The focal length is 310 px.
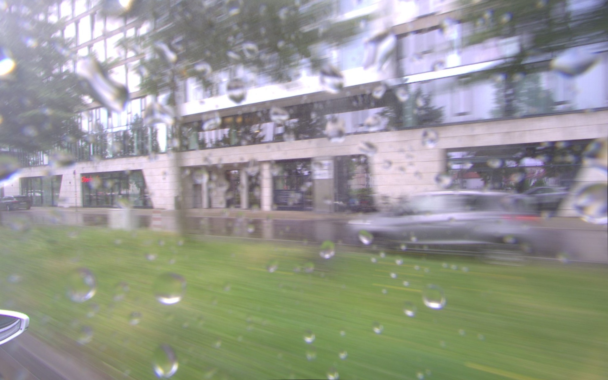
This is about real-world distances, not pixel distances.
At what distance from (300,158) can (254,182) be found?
33.4 feet

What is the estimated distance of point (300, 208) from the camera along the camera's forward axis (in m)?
21.1

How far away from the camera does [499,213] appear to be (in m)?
5.88

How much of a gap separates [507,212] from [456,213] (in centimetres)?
87

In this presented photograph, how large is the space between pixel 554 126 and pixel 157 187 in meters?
27.8

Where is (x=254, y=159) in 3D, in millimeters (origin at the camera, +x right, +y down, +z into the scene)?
(-3570, -2518, 22289)

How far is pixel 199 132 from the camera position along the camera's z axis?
986 inches

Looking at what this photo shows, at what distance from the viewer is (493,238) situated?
588 centimetres

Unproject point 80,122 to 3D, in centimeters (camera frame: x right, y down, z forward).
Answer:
(-963, -301, 1335)

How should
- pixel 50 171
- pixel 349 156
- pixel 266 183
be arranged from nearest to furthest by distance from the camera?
1. pixel 349 156
2. pixel 266 183
3. pixel 50 171

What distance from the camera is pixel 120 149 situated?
30865 mm

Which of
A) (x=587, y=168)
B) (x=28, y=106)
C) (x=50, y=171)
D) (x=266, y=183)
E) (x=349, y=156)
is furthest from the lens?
(x=50, y=171)

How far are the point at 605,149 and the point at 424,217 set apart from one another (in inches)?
507

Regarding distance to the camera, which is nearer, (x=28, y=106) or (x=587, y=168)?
(x=28, y=106)

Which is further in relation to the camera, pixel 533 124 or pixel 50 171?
pixel 50 171

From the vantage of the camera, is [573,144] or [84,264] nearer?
[84,264]

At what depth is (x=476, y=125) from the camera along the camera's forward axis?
51.6 feet

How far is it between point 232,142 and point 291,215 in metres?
9.12

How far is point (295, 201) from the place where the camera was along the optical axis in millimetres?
21335

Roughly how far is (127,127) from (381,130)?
24173mm

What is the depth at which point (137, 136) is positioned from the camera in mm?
28763

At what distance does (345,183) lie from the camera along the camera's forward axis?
67.9 ft

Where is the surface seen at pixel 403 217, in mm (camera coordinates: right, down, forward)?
(2122, 453, 6669)
